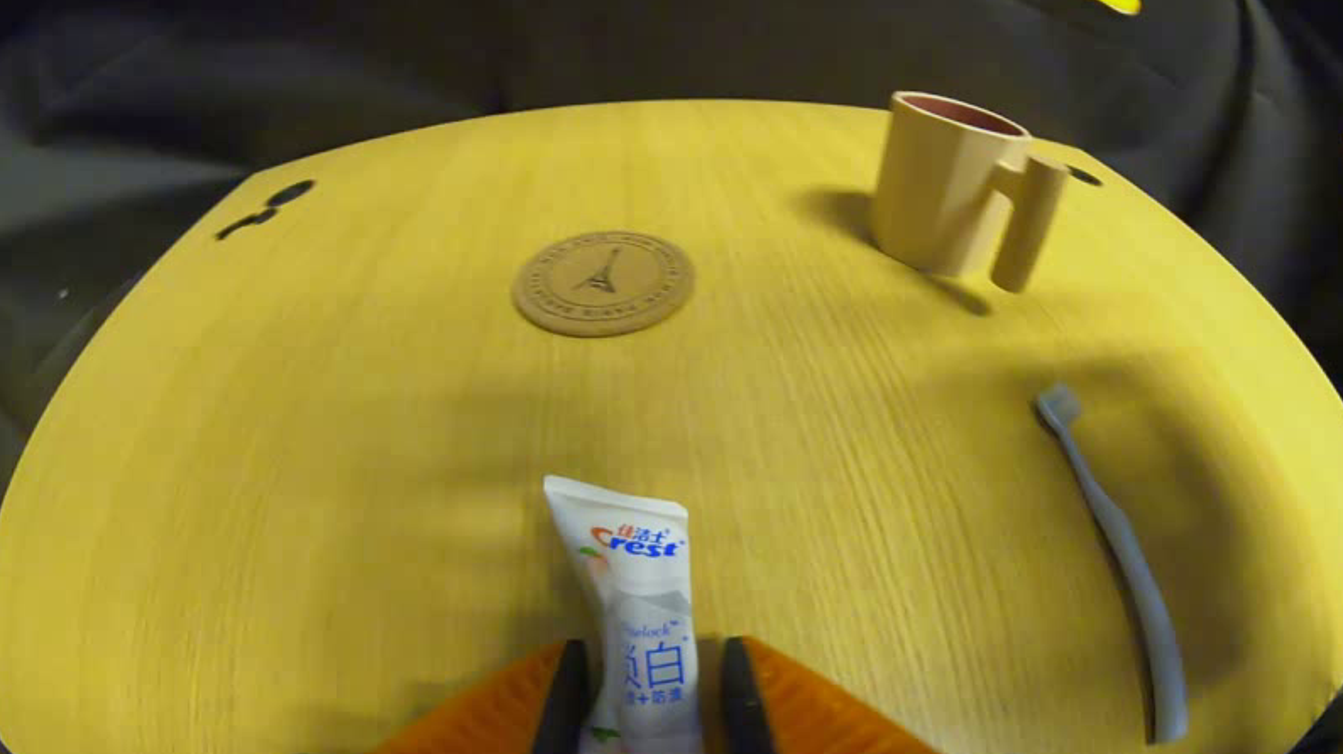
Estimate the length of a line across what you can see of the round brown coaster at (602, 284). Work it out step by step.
Physical span ≈ 8.9 cm
Opposite edges: (512, 291), (694, 277)
Span in the image = √((694 - 512)² + (291 - 277)²) = 183 px
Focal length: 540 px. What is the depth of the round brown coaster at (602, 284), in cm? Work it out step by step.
Distance = focal length × physical span / span in the image = 540 × 8.9 / 183 = 26.3 cm
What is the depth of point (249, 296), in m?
0.268
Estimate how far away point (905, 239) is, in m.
0.254
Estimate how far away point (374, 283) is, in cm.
26.4
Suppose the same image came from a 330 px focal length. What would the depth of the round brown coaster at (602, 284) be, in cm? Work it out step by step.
Distance = focal length × physical span / span in the image = 330 × 8.9 / 183 = 16.0 cm
